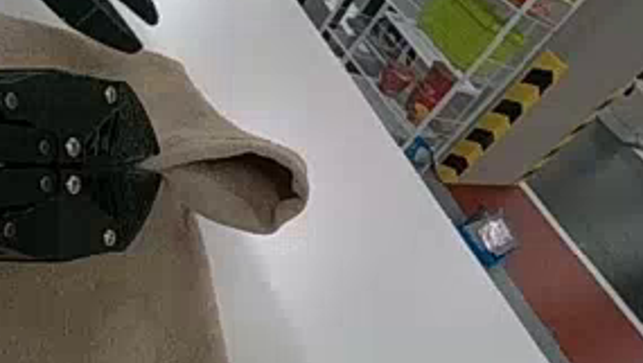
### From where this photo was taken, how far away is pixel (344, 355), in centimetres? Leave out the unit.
38.5

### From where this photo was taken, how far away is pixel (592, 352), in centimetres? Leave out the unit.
236.3

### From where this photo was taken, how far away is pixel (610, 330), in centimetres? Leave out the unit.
261.6

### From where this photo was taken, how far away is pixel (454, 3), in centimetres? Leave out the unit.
170.4

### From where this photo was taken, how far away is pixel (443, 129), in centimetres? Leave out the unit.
188.9

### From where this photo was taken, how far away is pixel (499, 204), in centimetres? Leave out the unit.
294.3

